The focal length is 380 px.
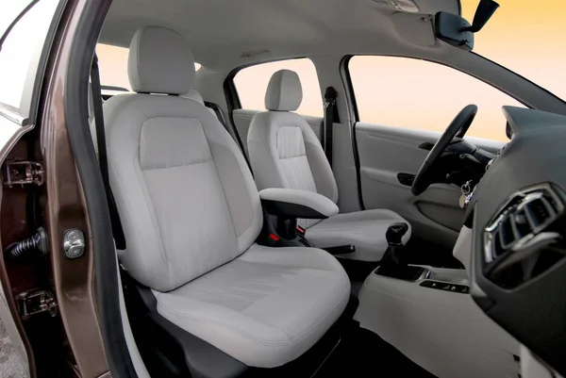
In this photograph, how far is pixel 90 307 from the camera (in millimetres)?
895

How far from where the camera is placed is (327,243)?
2.19 m

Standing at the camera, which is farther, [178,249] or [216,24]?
[216,24]

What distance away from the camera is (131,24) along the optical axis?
267 cm

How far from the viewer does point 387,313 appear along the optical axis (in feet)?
4.94

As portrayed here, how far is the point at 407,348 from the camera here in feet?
4.70

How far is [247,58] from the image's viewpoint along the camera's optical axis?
3510mm

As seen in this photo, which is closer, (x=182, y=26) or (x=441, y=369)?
(x=441, y=369)

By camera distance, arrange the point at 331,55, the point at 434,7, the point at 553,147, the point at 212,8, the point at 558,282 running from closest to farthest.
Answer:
the point at 558,282 → the point at 553,147 → the point at 434,7 → the point at 212,8 → the point at 331,55

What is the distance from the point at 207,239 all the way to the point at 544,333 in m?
1.31

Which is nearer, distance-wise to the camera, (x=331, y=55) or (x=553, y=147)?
(x=553, y=147)

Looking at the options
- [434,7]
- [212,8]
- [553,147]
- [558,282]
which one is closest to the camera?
[558,282]

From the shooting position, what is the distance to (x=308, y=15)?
2312 millimetres

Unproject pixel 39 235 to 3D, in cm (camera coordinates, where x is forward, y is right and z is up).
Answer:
(91, -58, -11)

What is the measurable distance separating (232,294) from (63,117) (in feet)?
2.68

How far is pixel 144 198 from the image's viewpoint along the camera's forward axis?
1342 mm

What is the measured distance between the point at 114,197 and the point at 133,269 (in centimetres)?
26

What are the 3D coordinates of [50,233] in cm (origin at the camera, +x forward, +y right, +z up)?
(86, -52, -10)

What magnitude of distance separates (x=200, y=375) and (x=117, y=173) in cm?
69

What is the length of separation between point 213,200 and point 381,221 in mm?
1213

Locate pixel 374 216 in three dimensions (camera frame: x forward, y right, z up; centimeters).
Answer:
(252, 60, -18)

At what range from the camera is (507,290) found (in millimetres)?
446

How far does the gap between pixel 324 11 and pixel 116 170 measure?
157cm
